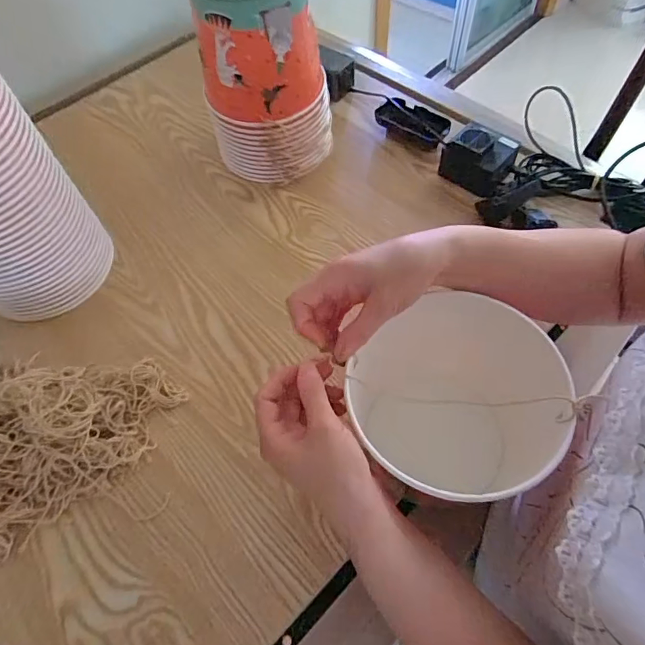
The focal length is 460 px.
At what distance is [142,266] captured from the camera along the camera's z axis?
1.949 ft

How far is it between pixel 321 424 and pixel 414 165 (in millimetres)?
462

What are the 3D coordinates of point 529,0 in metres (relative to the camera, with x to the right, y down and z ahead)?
(0.917, -1.427, 2.033)

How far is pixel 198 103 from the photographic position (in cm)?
73.0

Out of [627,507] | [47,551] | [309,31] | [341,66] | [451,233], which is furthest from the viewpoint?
[341,66]

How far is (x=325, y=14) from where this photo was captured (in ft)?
6.204

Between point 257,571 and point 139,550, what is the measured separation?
0.109m

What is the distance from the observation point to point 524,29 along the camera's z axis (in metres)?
2.115

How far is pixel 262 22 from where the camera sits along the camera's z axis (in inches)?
18.66

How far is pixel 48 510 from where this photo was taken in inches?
16.71

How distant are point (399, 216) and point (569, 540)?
0.430 meters

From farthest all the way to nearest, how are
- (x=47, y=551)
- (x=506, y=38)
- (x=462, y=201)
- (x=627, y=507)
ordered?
(x=506, y=38), (x=462, y=201), (x=47, y=551), (x=627, y=507)

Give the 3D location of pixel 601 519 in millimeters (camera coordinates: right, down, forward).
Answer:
(163, 115, 268)

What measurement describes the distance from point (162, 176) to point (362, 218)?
0.311m

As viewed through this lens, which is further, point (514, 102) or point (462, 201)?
point (514, 102)

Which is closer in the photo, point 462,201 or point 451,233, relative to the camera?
point 451,233

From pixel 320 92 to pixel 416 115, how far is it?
0.158 meters

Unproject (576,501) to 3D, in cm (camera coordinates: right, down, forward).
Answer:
(16.2, 11.4, 29.2)

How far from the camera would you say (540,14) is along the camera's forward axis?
212.5 centimetres

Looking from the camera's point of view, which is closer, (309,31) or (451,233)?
(451,233)

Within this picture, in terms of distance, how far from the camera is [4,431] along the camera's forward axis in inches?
16.83

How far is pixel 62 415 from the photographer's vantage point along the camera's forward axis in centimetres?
43.0

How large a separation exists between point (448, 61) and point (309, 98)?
1750 mm
